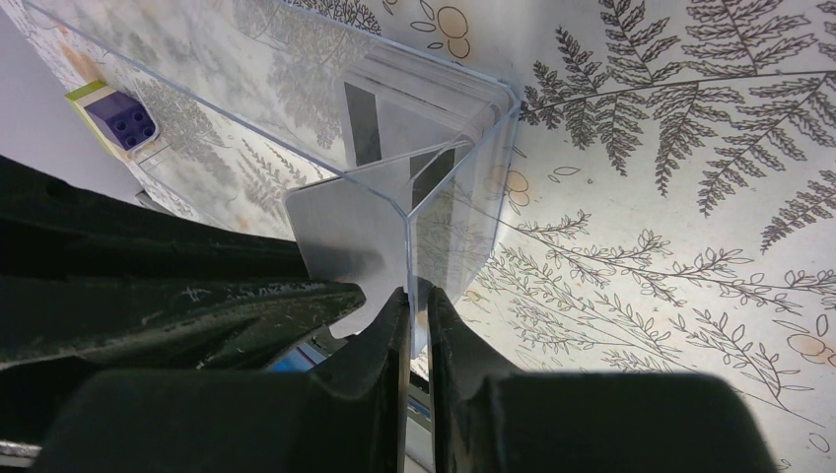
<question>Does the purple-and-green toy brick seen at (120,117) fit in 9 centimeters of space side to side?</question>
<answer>Yes.</answer>
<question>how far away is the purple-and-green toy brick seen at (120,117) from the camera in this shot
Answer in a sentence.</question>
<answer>Relative to the camera, the purple-and-green toy brick seen at (120,117) sits at a depth of 35.9 centimeters.</answer>
